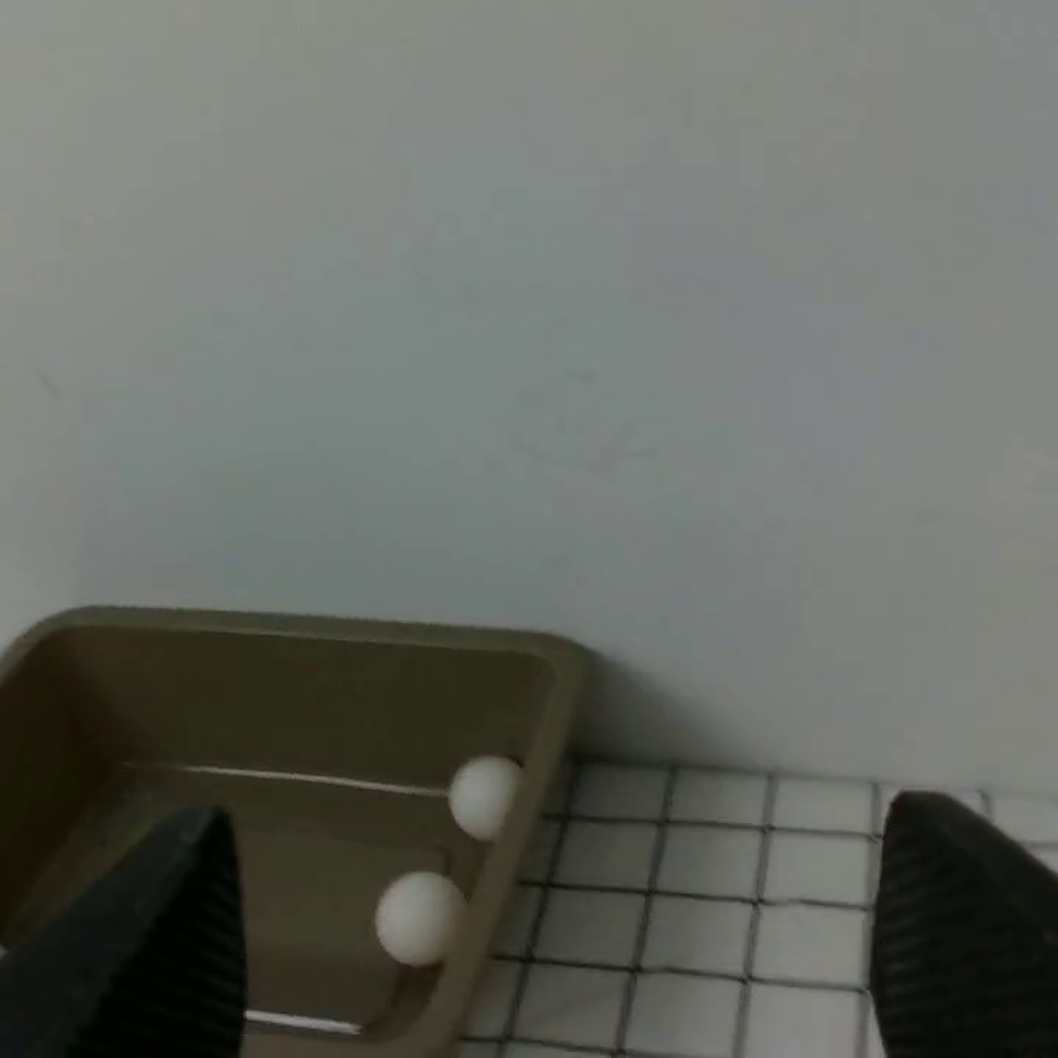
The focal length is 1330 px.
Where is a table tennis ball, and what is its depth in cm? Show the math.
Position in the image: (419, 905)
Edges: (396, 960), (439, 874)
Apparent span = √((439 - 396)² + (960 - 874)²) = 96 px
Physical span ≈ 4.0 cm
Distance from the camera = focal length × physical span / apparent span = 1330 × 4.0 / 96 = 55.4 cm
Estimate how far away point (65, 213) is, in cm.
53.5
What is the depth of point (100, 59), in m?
0.49
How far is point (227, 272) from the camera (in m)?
0.53
